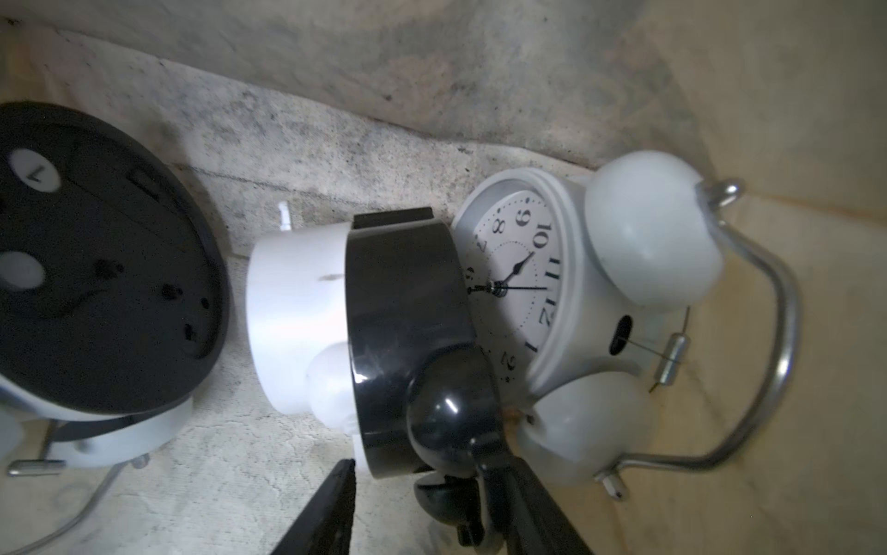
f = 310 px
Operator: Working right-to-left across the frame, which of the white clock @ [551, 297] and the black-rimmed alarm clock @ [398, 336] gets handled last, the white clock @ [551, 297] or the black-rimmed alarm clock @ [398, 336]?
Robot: The black-rimmed alarm clock.
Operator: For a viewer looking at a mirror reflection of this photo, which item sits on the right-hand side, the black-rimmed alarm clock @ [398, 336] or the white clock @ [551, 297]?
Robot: The black-rimmed alarm clock.
